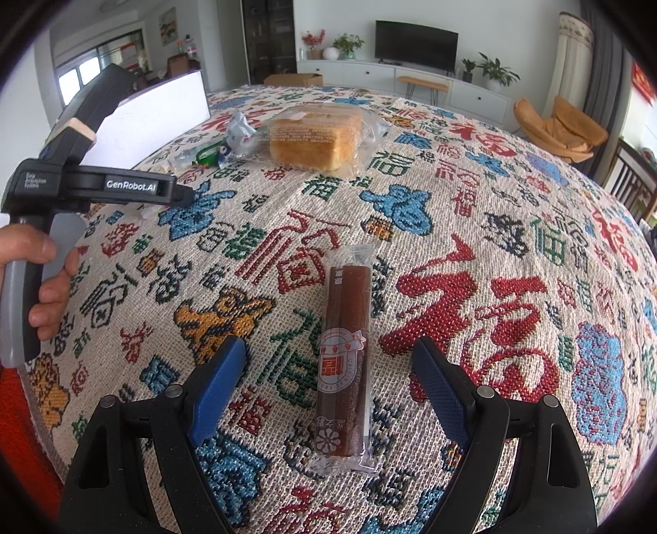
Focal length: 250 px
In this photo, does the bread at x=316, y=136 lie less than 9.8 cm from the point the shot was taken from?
no
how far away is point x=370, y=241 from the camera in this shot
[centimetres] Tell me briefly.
Around 16.3 cm.
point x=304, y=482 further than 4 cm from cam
yes
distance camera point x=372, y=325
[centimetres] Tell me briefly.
Depth: 12.6 cm.
